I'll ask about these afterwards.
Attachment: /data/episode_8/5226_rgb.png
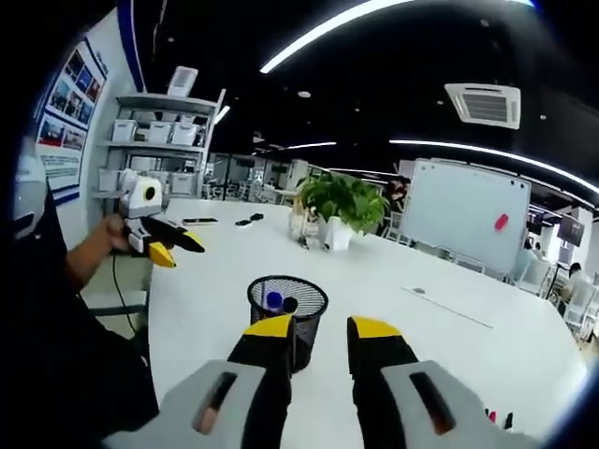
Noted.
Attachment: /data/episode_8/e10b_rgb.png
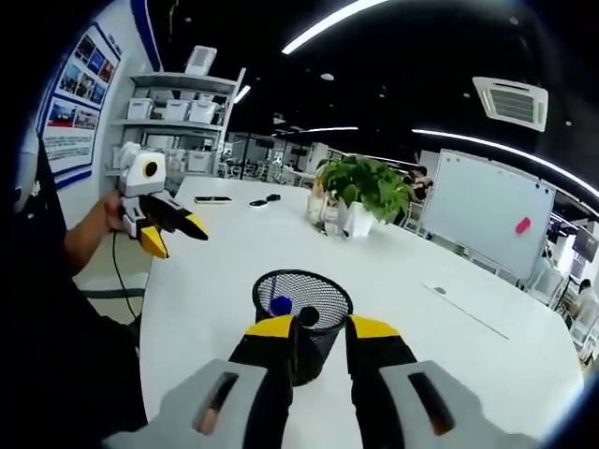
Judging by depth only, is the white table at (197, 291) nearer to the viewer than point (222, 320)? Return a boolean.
false

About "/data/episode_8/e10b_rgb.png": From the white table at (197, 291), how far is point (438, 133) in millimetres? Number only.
4583

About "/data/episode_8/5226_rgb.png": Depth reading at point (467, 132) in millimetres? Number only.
2318

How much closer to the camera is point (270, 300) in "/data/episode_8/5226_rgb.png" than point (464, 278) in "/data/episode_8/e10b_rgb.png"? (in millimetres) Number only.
384

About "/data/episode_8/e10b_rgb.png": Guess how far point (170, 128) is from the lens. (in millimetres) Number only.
1758

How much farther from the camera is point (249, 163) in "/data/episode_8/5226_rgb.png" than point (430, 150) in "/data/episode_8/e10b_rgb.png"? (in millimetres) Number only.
1231

